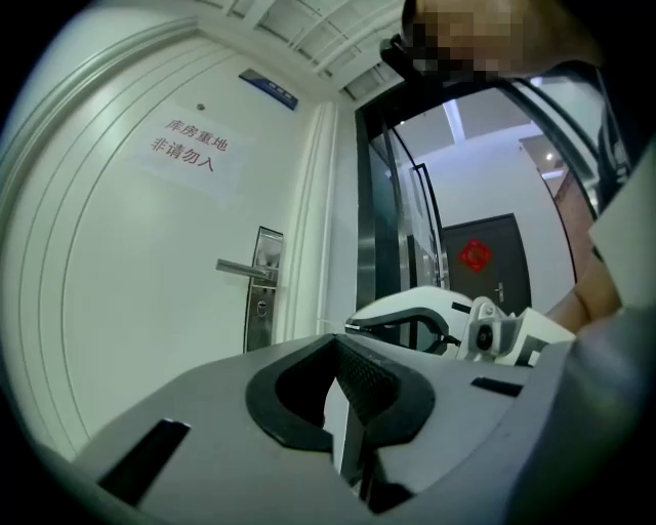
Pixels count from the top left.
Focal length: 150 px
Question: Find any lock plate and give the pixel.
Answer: x=263, y=298

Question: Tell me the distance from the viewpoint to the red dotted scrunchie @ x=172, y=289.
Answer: not in view

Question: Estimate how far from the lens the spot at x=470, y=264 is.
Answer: about 277.3 cm

